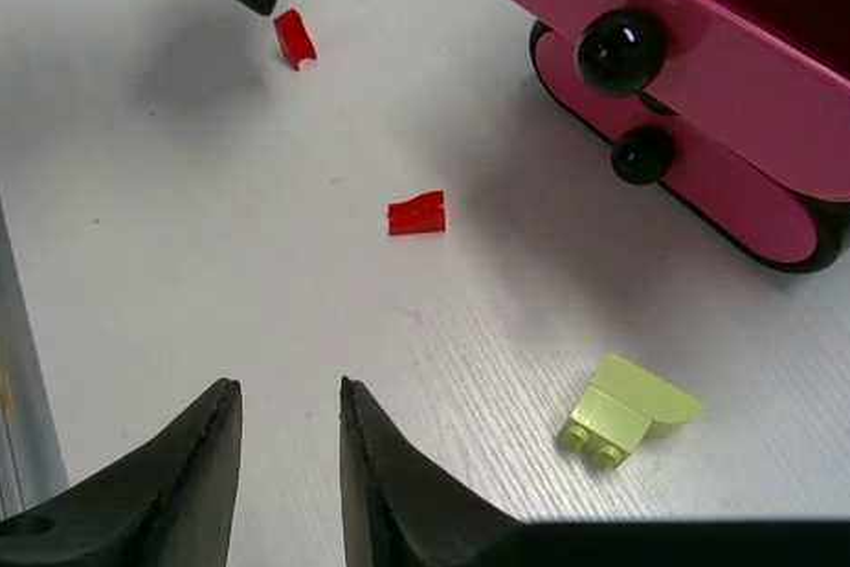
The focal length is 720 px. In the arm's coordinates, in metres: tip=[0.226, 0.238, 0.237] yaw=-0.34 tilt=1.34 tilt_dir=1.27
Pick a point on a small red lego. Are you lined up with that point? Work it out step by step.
Small red lego: at (296, 44)
Spot straight below the gripper: (371, 549)
Gap right in the picture: about -0.041 m
Gap up in the picture: about 0.311 m
Picture right, in the arm's axes = (cos(yaw), sin(yaw)) = (cos(-0.34), sin(-0.34)) = (0.943, -0.333)
Picture up, in the arm's axes = (-sin(yaw), cos(yaw)) = (0.333, 0.943)
Move = gap right * picture right + gap up * picture up = -0.041 * (0.943, -0.333) + 0.311 * (0.333, 0.943) = (0.065, 0.307) m
Target = tip + move = (0.226, 0.238) + (0.065, 0.307) = (0.291, 0.545) m
Length of the move = sqrt(0.065^2 + 0.307^2) = 0.314 m
Lined up (within 0.02 m)? 0.314 >= 0.02, so no
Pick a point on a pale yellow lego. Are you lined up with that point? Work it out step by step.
Pale yellow lego: at (626, 406)
Spot straight below the gripper: (371, 549)
Gap right in the picture: about 0.119 m
Gap up in the picture: about 0.056 m
Picture right, in the arm's axes = (cos(yaw), sin(yaw)) = (cos(-0.34), sin(-0.34)) = (0.943, -0.333)
Picture up, in the arm's axes = (-sin(yaw), cos(yaw)) = (0.333, 0.943)
Move = gap right * picture right + gap up * picture up = 0.119 * (0.943, -0.333) + 0.056 * (0.333, 0.943) = (0.131, 0.013) m
Target = tip + move = (0.226, 0.238) + (0.131, 0.013) = (0.357, 0.251) m
Length of the move = sqrt(0.131^2 + 0.013^2) = 0.132 m
Lined up (within 0.02 m)? 0.132 >= 0.02, so no
